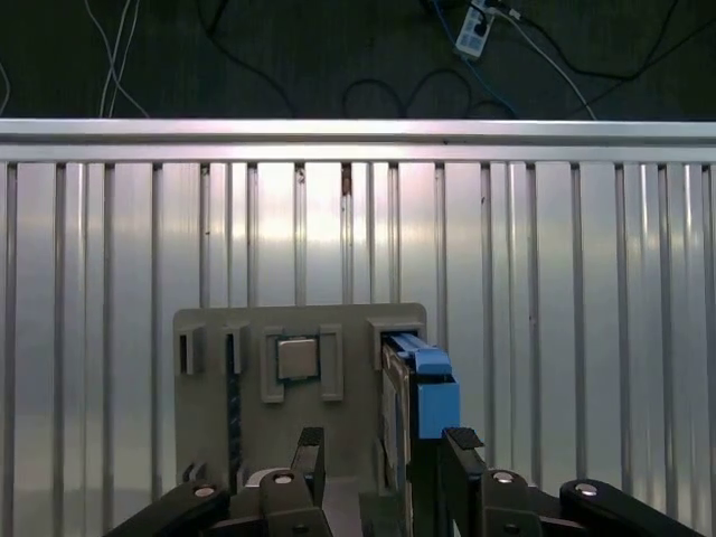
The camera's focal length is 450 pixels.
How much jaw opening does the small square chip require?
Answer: approx. 3.0 cm
